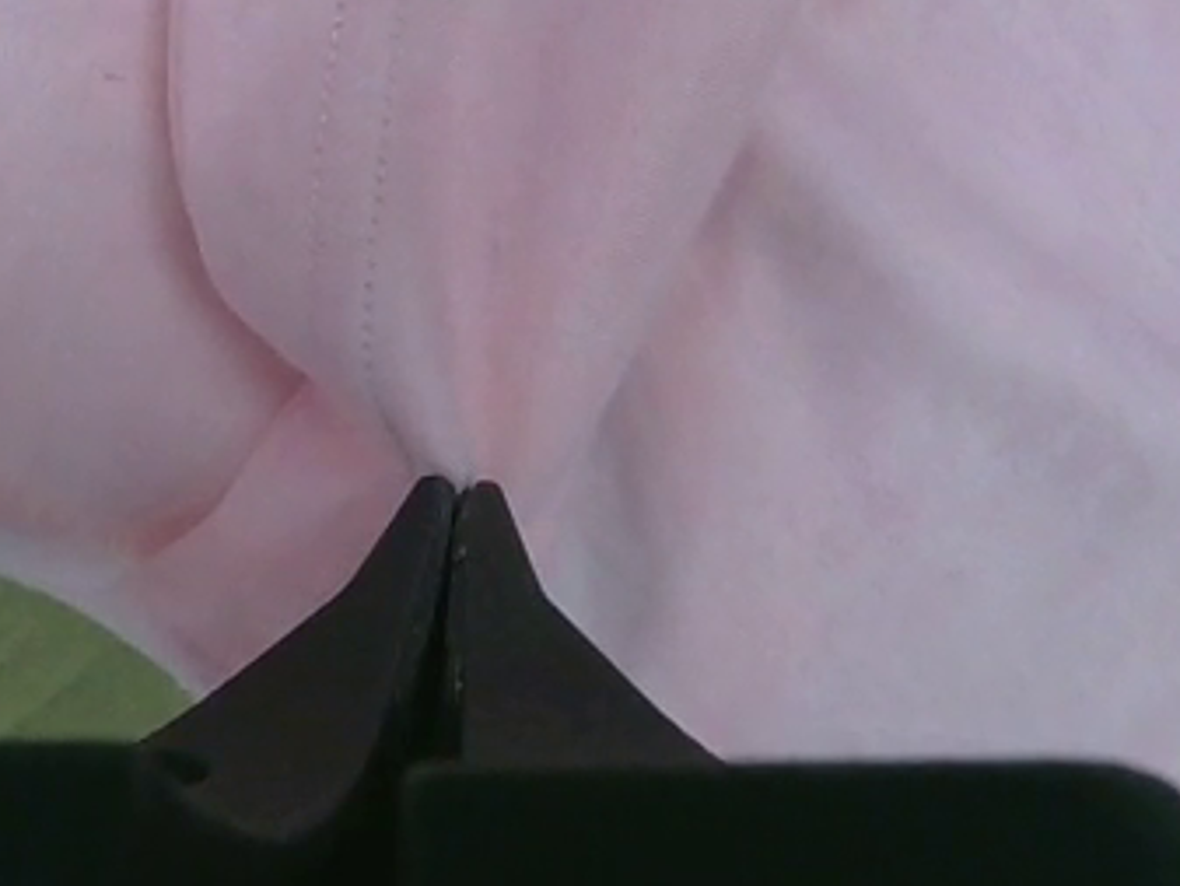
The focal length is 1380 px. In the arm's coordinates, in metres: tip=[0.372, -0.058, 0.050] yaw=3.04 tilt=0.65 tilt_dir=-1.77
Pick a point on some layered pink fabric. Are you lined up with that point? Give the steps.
Layered pink fabric: at (873, 43)
Spot straight below the gripper: (457, 455)
Offset right in the image ≈ 0.053 m
Offset up in the image ≈ 0.047 m
Image right, in the arm's axes = (cos(yaw), sin(yaw)) = (cos(3.04), sin(3.04)) = (-0.995, 0.101)
Image up, in the arm's axes = (-sin(yaw), cos(yaw)) = (-0.101, -0.995)
Move = offset right × image right + offset up × image up = 0.053 × (-0.995, 0.101) + 0.047 × (-0.101, -0.995) = (-0.057, -0.041) m
Target = tip + move = (0.372, -0.058) + (-0.057, -0.041) = (0.315, -0.099) m
Distance to move = √((-0.057)² + (-0.041)²) = 0.070 m
Lined up (within 0.02 m)? 0.070 ≥ 0.02, so no
